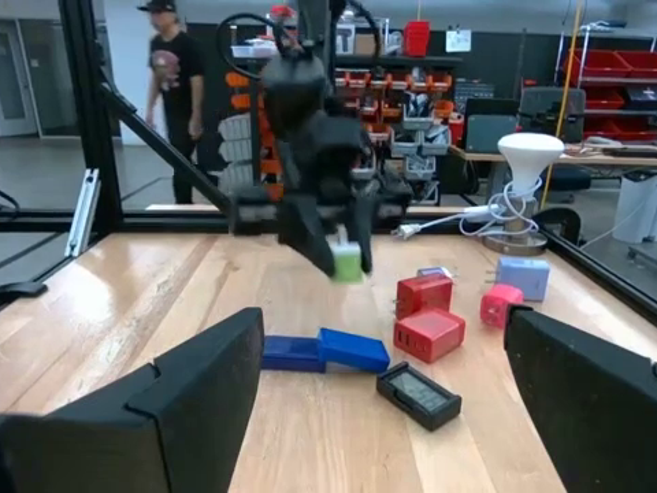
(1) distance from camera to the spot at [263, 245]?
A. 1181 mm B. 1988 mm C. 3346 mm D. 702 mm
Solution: D. 702 mm
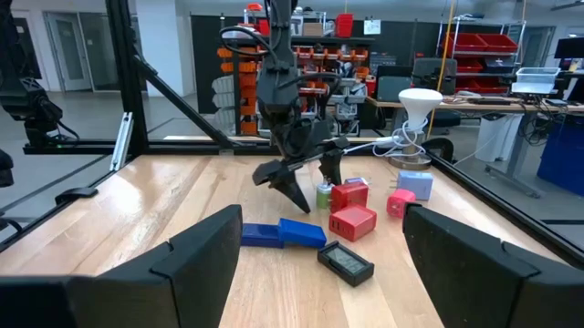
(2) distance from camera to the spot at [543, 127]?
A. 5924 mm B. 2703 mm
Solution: B. 2703 mm
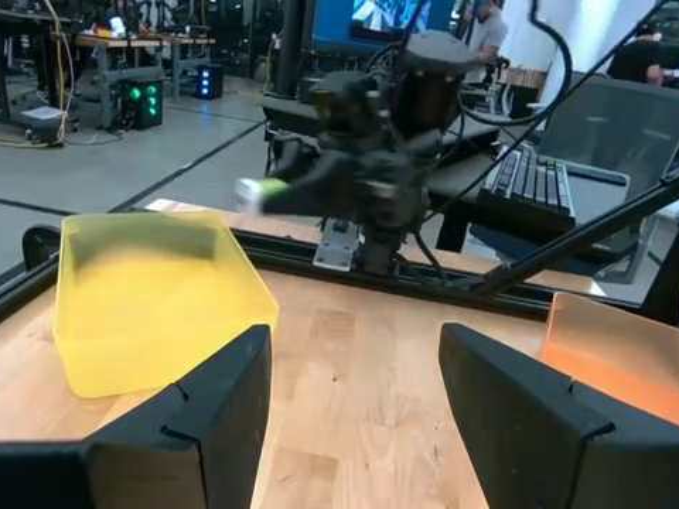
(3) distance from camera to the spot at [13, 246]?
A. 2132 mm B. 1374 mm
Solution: A. 2132 mm
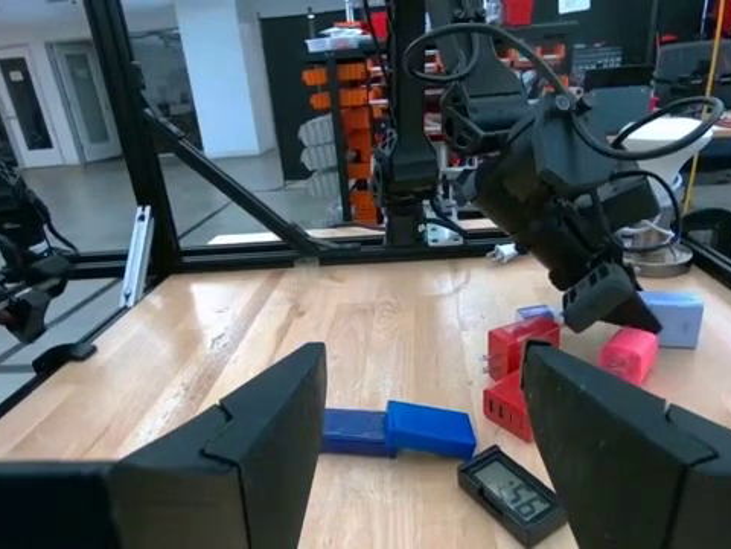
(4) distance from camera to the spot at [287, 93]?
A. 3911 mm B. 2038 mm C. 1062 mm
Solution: A. 3911 mm
